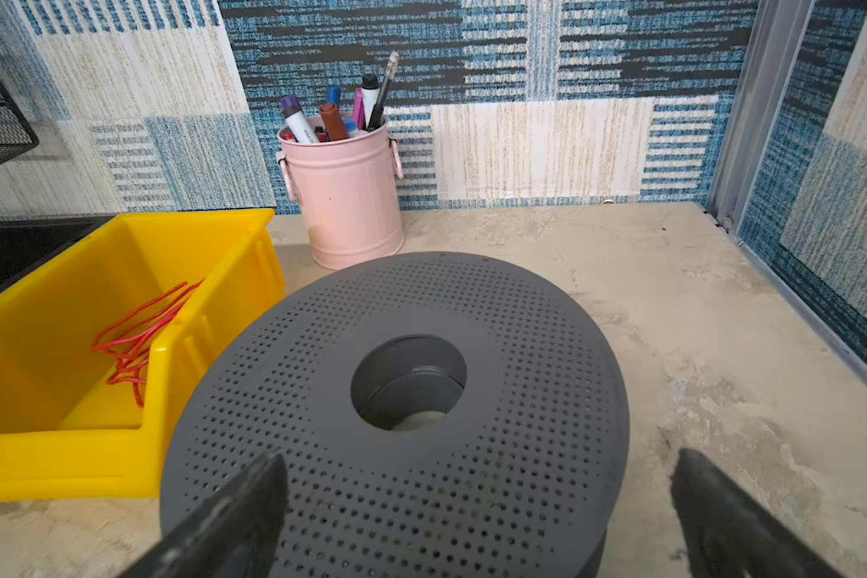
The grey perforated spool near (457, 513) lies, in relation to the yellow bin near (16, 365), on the right side of it in the image.
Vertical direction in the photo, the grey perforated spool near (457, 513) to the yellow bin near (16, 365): up.
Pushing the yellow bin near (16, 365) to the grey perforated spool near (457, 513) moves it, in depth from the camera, closer
